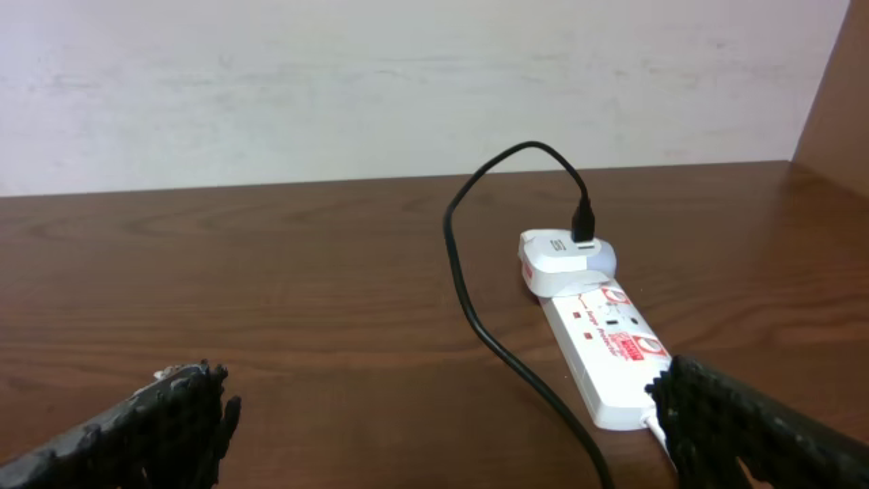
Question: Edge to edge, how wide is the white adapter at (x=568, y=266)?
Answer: 5.0 cm

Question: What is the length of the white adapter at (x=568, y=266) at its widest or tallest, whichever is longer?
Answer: 7.0 cm

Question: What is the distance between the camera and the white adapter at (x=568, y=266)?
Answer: 33.1 cm

